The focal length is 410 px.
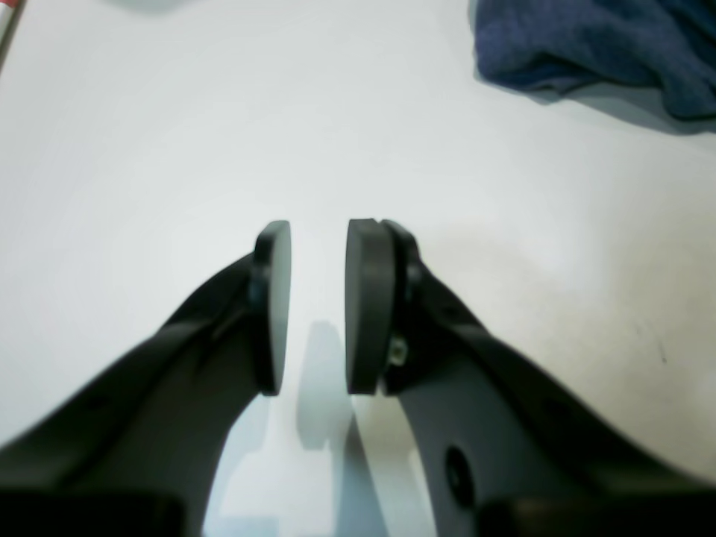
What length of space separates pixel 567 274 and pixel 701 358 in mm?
48

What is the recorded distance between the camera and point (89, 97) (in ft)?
0.711

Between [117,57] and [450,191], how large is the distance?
0.203 m

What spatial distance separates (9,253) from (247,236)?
12.7 centimetres

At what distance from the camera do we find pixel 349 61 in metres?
0.197

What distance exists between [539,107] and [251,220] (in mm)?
132

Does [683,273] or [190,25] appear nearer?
[683,273]

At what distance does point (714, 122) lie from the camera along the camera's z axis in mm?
163

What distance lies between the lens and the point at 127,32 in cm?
22.8

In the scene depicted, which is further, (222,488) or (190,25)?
(190,25)

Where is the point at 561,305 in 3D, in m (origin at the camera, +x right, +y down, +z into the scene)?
(0.072, 0.013, 0.149)

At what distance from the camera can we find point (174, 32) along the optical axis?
222 mm

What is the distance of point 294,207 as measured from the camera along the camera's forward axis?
0.177 m

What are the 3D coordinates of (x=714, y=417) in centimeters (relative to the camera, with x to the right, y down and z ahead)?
(11.2, 4.7, 13.2)

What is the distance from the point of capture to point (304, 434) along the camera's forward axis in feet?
0.483

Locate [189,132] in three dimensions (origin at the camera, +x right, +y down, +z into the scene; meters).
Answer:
(-0.085, -0.068, 0.199)

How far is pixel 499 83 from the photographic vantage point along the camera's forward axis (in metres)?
0.182

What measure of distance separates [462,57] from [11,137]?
0.245 meters

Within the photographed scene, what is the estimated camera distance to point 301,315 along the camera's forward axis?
16.2cm

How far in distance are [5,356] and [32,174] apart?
9.7cm
